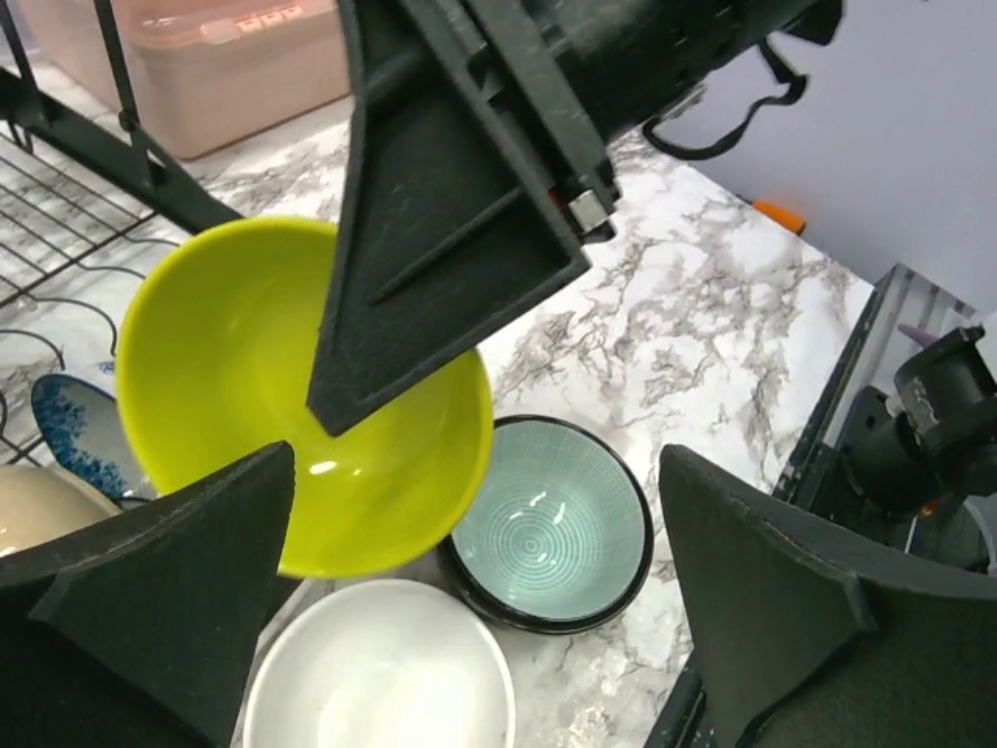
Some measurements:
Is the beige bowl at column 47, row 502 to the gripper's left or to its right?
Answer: Left.
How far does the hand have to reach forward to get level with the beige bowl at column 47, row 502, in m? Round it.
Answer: 0.03 metres.
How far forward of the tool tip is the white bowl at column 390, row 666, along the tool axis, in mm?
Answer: 11 millimetres.
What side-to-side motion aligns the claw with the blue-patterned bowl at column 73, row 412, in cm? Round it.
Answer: 21 centimetres left.
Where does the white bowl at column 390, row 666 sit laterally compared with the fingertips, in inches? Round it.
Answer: 2 inches left.
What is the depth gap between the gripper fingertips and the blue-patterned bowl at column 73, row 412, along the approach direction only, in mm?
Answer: 99 millimetres.
